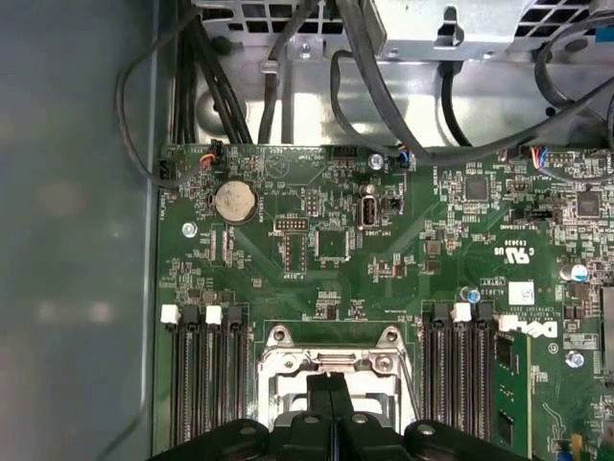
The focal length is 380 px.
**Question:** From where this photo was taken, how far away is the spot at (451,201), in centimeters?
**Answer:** About 19.4cm.

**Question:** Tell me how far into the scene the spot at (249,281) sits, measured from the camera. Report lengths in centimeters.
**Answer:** Somewhere near 19.2cm.

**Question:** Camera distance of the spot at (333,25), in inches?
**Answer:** Somewhere near 7.7in.

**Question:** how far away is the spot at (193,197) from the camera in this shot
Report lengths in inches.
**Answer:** Close to 7.6in.

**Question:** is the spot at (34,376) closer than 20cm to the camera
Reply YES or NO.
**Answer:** YES

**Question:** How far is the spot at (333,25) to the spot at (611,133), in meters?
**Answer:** 0.150m or so.

